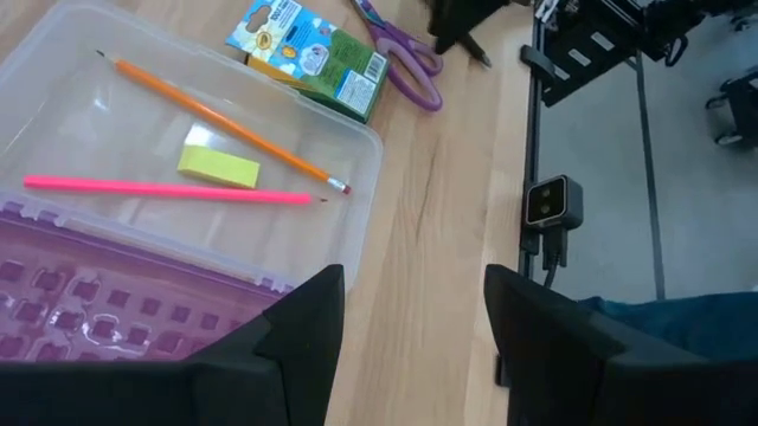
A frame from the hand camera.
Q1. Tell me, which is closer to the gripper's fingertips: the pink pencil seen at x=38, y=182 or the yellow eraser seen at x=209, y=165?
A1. the yellow eraser

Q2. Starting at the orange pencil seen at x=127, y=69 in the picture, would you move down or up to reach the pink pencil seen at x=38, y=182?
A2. down

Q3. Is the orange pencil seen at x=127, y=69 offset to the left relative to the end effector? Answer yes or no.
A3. yes

